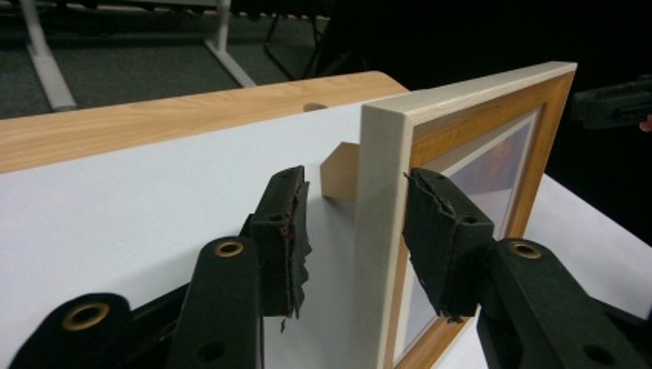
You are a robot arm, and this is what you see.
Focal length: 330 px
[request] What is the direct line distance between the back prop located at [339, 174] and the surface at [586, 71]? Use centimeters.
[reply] 93 cm
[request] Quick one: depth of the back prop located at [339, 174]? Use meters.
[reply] 0.33 m
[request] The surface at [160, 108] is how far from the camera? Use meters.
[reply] 0.40 m
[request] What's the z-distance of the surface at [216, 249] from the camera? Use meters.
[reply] 0.07 m
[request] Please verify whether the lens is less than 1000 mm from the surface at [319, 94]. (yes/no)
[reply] Yes
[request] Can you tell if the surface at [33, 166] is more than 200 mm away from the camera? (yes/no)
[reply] Yes
